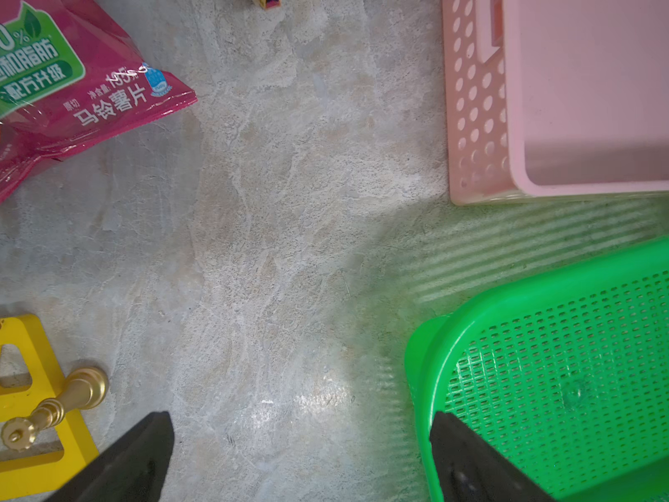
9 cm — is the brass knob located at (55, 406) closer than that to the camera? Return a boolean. False
